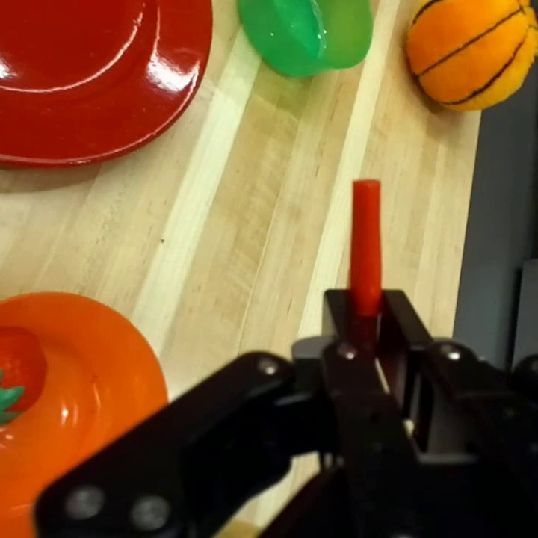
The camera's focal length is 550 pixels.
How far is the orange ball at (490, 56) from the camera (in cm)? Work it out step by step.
True span ≈ 11.8 cm
Opposite edges: (406, 56), (537, 56)
Apparent span = 537 − 406 = 131 px
Depth = focal length × true span / apparent span = 550 × 11.8 / 131 = 49.5 cm
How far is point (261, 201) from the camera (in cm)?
40.3
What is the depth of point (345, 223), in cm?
46.0
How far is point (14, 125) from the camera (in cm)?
28.0
